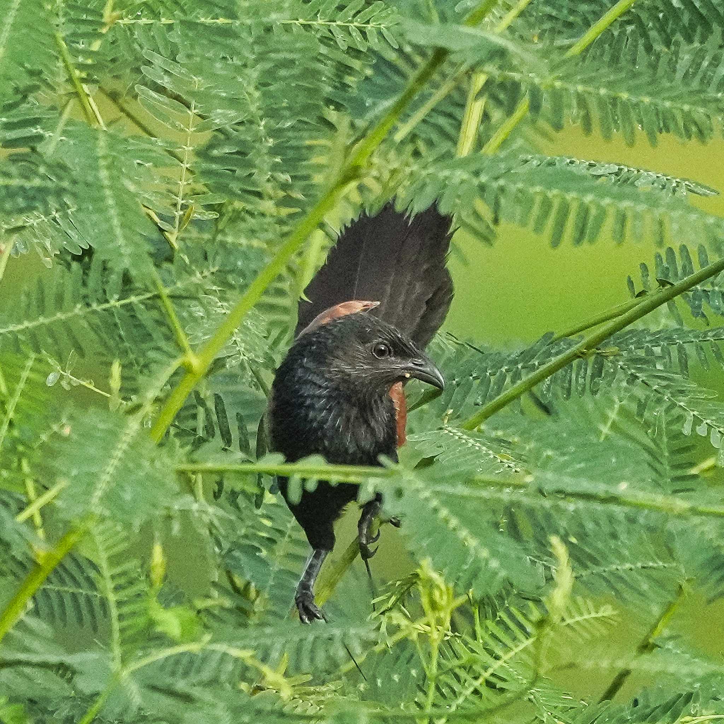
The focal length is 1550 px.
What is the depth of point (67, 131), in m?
0.43
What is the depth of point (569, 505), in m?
0.42
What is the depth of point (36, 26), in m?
0.41
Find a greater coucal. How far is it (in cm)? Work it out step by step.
Location: (359, 365)
Edges: (301, 620), (402, 214)
Size in pixels = √((402 - 301)² + (620 - 214)²) = 418 px
Actual size ≈ 18.5 cm
Distance from the camera = focal length × actual size / size in pixels = 1550 × 18.5 / 418 = 68.6 cm
